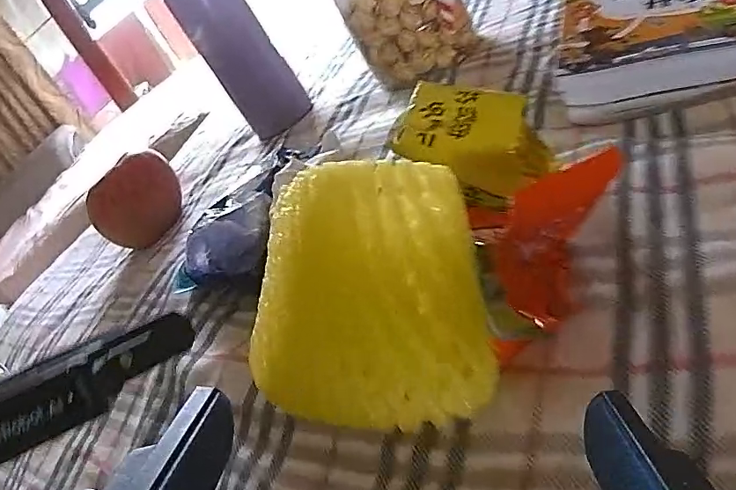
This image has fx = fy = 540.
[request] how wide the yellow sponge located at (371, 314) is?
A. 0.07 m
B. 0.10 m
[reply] A
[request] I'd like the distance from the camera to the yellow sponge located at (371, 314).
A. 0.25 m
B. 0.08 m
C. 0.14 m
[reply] C
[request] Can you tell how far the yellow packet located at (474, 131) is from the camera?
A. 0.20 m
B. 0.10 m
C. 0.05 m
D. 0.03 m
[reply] A
